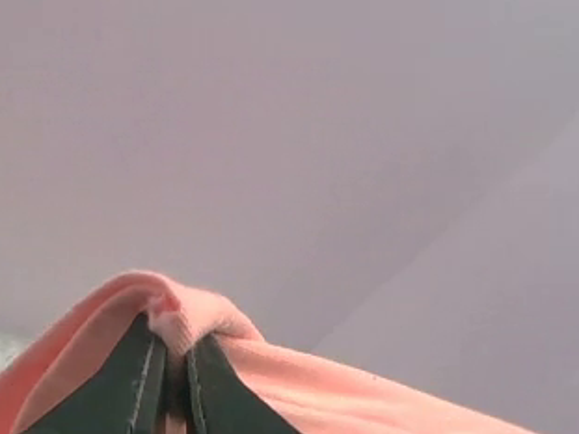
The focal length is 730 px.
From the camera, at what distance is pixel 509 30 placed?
0.74m

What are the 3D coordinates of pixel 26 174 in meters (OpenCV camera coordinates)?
(-0.239, -0.040, 0.643)

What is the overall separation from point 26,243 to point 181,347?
63.0cm

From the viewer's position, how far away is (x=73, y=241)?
72.6 centimetres

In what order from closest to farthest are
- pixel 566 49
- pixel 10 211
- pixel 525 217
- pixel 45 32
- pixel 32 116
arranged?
pixel 45 32 < pixel 32 116 < pixel 10 211 < pixel 566 49 < pixel 525 217

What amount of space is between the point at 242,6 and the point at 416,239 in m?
0.43

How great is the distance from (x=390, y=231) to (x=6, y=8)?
0.53m

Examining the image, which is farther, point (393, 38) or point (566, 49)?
point (566, 49)

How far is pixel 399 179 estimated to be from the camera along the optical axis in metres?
0.84

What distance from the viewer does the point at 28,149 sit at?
626 millimetres

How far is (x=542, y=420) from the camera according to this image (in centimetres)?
86.0

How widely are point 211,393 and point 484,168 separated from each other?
825 mm

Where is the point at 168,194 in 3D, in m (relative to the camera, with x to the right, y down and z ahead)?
(-0.122, -0.022, 0.730)

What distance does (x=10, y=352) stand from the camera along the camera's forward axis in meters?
0.71

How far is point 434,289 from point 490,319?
0.09 metres

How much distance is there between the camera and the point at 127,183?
69.7 centimetres

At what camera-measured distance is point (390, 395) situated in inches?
7.09

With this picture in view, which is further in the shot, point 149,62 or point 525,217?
point 525,217

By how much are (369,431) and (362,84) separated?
22.76 inches

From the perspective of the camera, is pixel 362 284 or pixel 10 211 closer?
pixel 10 211

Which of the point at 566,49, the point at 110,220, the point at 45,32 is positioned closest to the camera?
the point at 45,32

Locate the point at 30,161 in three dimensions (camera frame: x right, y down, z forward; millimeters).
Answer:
(-233, -51, 635)

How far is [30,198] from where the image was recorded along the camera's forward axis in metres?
0.67
